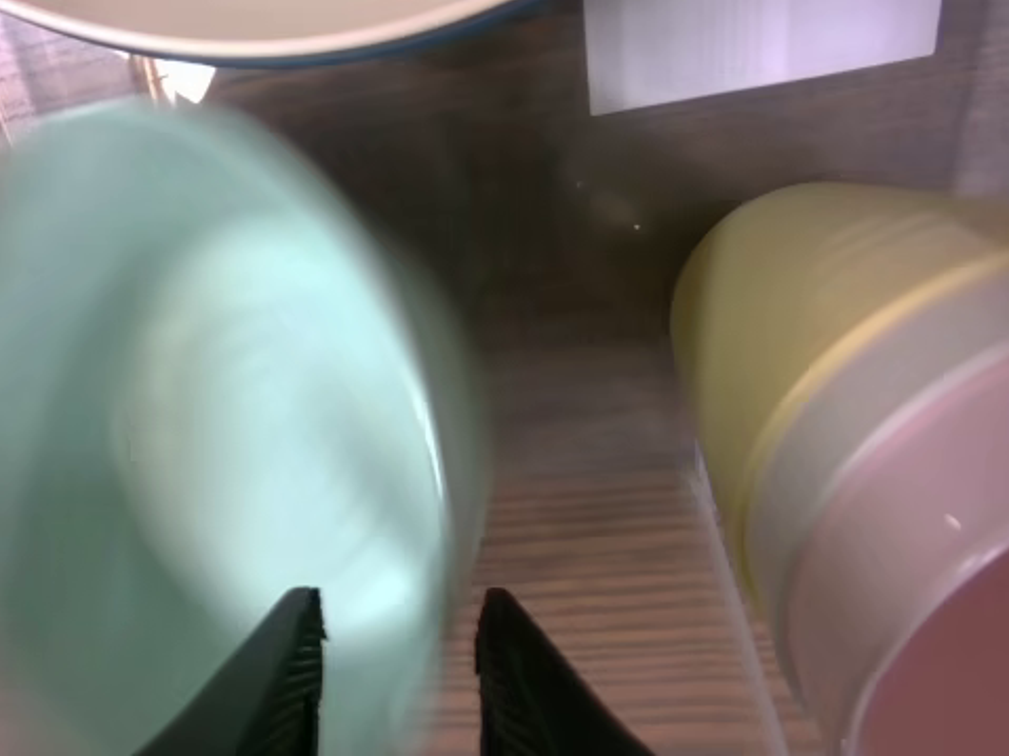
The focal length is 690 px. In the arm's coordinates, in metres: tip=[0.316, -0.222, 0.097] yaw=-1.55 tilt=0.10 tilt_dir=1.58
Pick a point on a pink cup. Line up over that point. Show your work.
Pink cup: at (932, 615)
Spot straight below the gripper: (442, 333)
Error right in the image ≈ 0.052 m
Error up in the image ≈ 0.023 m (measured in the arm's xy plane; from this camera angle, the point appears below the landing spot)
Image right, in the arm's axes = (cos(yaw), sin(yaw)) = (cos(-1.55), sin(-1.55)) = (0.021, -1.000)
Image up, in the arm's axes = (-sin(yaw), cos(yaw)) = (1.000, 0.021)
Move = error right × image right + error up × image up = 0.052 × (0.021, -1.000) + 0.023 × (1.000, 0.021) = (0.024, -0.052) m
Goal = tip + move = (0.316, -0.222) + (0.024, -0.052) = (0.340, -0.274) m
Length of the move = √(0.024² + (-0.052)²) = 0.057 m
Lined up already (within 0.02 m)? 0.057 ≥ 0.02, so no
